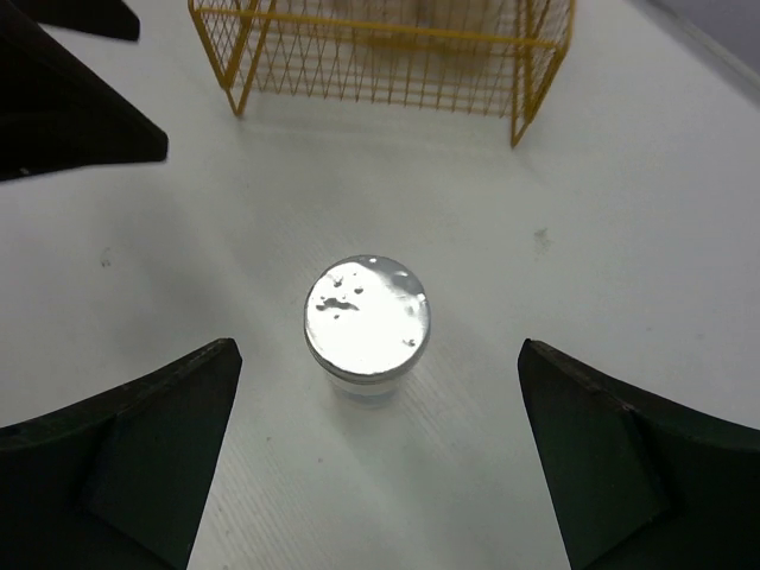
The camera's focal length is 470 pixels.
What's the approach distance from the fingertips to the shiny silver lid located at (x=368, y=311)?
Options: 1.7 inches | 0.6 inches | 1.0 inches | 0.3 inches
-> 1.7 inches
